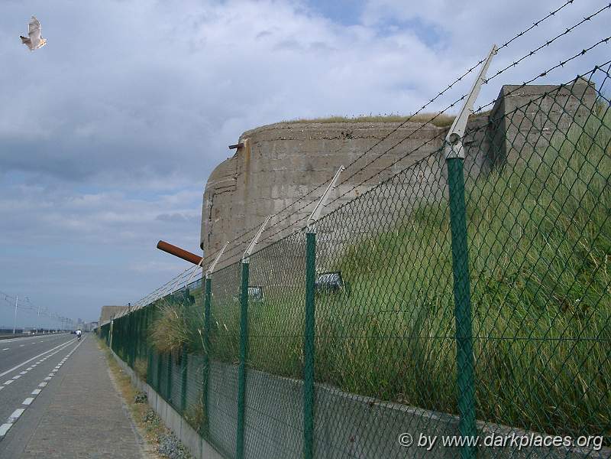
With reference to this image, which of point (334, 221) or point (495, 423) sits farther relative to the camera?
point (334, 221)

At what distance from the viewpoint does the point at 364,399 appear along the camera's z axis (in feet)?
11.9

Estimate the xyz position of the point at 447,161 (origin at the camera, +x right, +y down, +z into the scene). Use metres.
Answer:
(0.67, -0.32, 2.93)

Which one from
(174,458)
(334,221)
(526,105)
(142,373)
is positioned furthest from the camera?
(142,373)

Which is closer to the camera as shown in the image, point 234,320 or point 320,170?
point 234,320

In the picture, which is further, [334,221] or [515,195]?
[334,221]

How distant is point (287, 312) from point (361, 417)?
5.71 ft

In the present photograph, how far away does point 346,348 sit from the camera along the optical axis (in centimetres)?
412

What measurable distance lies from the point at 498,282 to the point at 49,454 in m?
7.27

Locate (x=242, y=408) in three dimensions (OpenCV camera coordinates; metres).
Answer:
(-0.60, 1.69, 5.93)

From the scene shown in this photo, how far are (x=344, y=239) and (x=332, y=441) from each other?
1.43 m

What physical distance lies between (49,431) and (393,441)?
28.1 ft

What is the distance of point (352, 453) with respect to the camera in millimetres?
3646

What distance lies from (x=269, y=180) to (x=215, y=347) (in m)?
9.97

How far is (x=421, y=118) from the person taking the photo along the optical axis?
17.5m

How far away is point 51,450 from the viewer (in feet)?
28.3

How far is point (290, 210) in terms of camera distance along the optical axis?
53.2 feet

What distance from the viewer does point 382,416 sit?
3344 millimetres

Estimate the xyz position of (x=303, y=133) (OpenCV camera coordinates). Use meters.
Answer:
(-0.05, -2.57, 16.75)

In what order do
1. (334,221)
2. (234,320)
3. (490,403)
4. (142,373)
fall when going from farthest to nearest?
1. (142,373)
2. (234,320)
3. (334,221)
4. (490,403)

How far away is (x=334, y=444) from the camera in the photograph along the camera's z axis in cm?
391

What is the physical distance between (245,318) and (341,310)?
2134 millimetres

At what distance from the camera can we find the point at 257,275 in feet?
20.1
